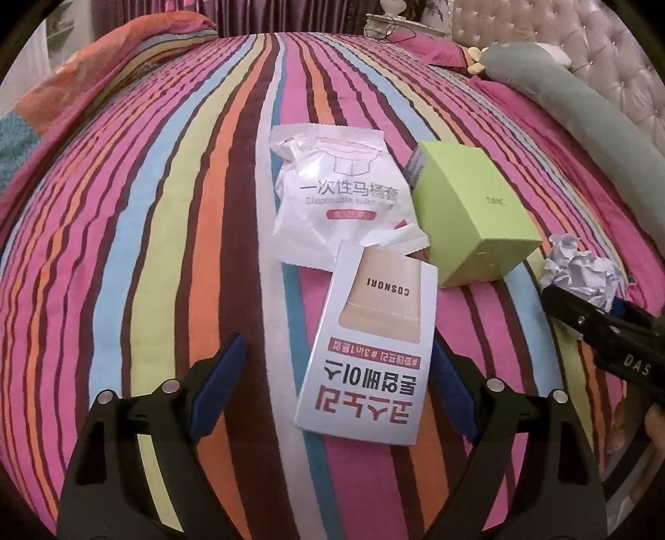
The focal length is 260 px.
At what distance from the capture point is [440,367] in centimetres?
9.0

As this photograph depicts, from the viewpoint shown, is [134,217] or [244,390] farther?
[134,217]

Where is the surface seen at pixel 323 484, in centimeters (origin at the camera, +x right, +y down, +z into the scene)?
(-0.4, 9.5, 8.4)

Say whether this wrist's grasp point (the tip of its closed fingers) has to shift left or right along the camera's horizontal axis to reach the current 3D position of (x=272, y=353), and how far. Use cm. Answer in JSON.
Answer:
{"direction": "left", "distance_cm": 2.8}

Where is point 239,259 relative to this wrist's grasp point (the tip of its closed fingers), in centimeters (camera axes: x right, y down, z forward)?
(-5.1, -4.0, 0.5)

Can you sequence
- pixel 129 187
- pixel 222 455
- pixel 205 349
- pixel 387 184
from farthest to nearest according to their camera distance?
1. pixel 129 187
2. pixel 387 184
3. pixel 205 349
4. pixel 222 455

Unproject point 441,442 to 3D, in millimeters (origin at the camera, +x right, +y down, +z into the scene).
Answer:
(53, 84, 95)

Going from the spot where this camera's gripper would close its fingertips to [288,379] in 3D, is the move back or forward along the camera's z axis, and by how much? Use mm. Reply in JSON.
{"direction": "back", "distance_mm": 23}

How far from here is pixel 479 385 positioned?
2.76 inches

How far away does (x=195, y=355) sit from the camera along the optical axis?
107mm

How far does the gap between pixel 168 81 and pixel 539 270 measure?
0.63 m

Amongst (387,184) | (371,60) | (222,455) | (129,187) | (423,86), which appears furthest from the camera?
(371,60)

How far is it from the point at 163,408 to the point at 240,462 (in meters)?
0.05

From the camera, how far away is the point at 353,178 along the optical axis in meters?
0.13

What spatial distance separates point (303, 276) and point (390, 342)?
63 mm

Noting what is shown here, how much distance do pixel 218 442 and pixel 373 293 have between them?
0.317 ft

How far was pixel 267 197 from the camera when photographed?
0.531ft

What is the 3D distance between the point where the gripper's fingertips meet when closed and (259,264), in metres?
0.06

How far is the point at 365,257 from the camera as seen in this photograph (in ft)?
0.34

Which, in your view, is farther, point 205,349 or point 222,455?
point 205,349

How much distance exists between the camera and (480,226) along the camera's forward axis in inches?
4.03

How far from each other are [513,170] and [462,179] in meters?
0.21

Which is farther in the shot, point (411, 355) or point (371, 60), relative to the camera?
point (371, 60)

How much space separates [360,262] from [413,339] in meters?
0.04

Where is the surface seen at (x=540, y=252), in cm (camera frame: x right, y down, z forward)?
(18.3, -1.5, 16.9)

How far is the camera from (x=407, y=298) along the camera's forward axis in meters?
0.10

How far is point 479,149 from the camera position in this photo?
145mm
